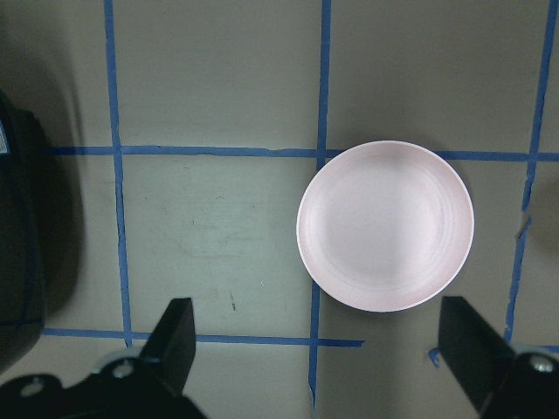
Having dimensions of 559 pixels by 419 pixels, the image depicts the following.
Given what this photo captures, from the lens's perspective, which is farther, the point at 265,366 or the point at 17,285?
the point at 265,366

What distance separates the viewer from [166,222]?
496mm

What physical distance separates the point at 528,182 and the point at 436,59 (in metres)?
0.177

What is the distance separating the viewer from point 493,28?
0.440 metres

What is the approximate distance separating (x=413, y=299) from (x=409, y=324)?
4.6 cm

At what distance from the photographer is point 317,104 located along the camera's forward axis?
463 mm

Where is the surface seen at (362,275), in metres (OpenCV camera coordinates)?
(0.091, 0.081, 0.494)

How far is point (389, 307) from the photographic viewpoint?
48.3cm

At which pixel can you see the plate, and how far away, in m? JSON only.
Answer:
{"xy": [384, 225], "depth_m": 0.483}

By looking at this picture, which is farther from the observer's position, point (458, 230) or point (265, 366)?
point (265, 366)

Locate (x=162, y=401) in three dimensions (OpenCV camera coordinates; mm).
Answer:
(-25, 38, 81)

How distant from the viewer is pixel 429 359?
1.698 feet

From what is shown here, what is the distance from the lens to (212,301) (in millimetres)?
514

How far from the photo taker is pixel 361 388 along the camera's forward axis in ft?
1.736

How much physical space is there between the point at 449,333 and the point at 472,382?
20 mm

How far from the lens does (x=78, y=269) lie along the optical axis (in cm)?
51.2

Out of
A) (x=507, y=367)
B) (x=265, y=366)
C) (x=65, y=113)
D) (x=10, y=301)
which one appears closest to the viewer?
(x=507, y=367)

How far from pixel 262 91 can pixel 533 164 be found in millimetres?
320
